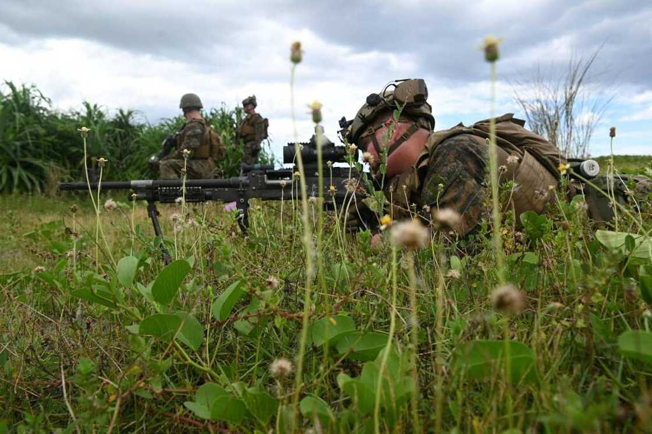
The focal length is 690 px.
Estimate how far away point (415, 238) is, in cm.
88.0
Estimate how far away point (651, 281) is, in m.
1.089
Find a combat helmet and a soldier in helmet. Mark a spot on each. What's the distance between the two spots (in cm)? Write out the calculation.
Combat helmet: pixel (387, 105), depth ≈ 200.4 cm
Soldier in helmet: pixel (446, 159), depth ≈ 185.9 cm
Gap across the image ≈ 22.4 cm
Depth gap = 200.4 - 185.9 = 14.5 cm
Total distance = √(gap across the image² + depth gap²) = √(22.4² + 14.5²) = 26.7 cm
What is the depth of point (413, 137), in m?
2.032
